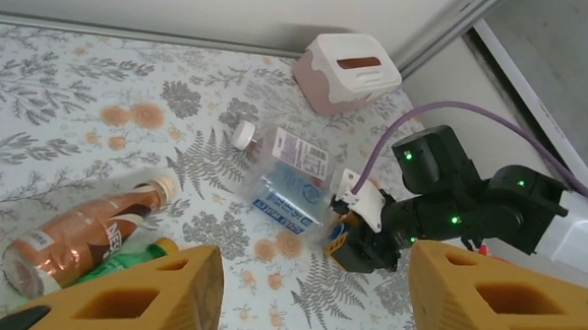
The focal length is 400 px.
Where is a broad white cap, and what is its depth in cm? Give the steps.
Position in the image: (243, 134)
Edges: (236, 146), (250, 122)
Size in the image = sqrt((250 - 236)^2 + (146 - 122)^2) = 28 px
Actual size: about 3.9 cm
Depth = focal length * actual size / size in the image = 400 * 3.9 / 28 = 55.7 cm
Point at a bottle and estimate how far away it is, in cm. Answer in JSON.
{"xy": [51, 256], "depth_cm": 32.4}
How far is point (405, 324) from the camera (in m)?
0.576
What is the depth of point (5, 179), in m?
0.387
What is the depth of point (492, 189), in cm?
40.7
